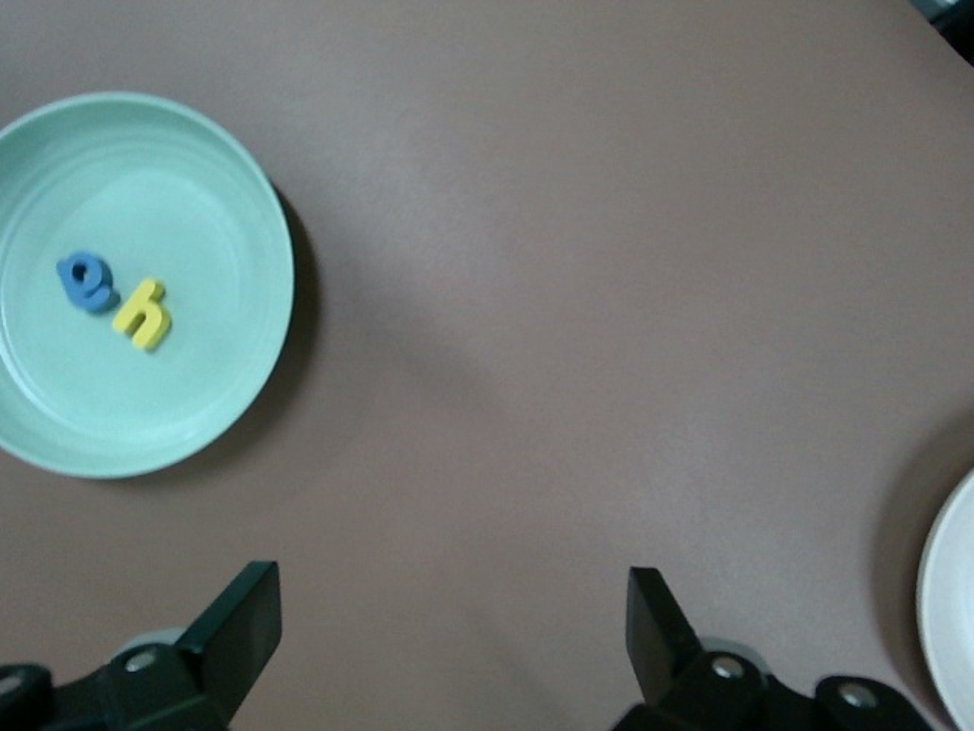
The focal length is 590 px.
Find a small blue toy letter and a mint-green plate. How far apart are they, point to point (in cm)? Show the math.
Small blue toy letter: pixel (85, 274), depth ~ 32.8 cm
Mint-green plate: pixel (130, 178), depth ~ 32.7 cm
Gap in the image plane ~ 5.9 cm
Depth gap = 32.8 - 32.7 = 0.1 cm
Straight-line distance = sqrt(gap in the image plane**2 + depth gap**2) = sqrt(5.9**2 + 0.1**2) = 5.9 cm
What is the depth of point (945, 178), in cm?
31.3
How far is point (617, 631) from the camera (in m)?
0.312
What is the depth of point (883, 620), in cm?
30.7
